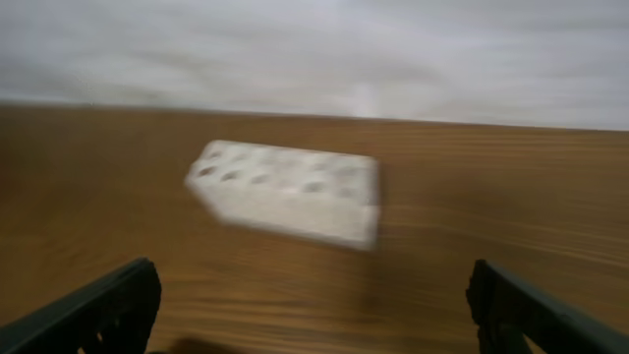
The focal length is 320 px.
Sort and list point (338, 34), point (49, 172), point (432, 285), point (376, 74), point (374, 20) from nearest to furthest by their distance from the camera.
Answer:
point (432, 285)
point (374, 20)
point (338, 34)
point (376, 74)
point (49, 172)

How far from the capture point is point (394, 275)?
0.32 m

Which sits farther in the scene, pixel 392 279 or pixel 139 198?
pixel 139 198

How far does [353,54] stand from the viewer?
1.234 ft

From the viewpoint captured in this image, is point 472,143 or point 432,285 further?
point 472,143

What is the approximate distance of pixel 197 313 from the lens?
33.5cm

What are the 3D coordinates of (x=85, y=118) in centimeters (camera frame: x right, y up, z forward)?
(-43.6, 11.7, 60.4)

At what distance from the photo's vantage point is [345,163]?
29.9 centimetres

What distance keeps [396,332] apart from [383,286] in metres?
0.04

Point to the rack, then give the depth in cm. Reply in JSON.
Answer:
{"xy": [285, 192], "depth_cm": 30.3}

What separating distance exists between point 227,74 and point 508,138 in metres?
0.38

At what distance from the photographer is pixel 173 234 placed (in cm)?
40.2

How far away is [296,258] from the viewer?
35.1cm

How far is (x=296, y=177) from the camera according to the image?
0.998 feet

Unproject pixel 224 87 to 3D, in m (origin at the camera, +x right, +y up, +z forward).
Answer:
(-0.135, 0.140, 0.480)

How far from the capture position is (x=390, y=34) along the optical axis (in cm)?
34.4

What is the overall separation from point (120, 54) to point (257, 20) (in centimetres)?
25.2

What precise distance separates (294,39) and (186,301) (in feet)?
1.06
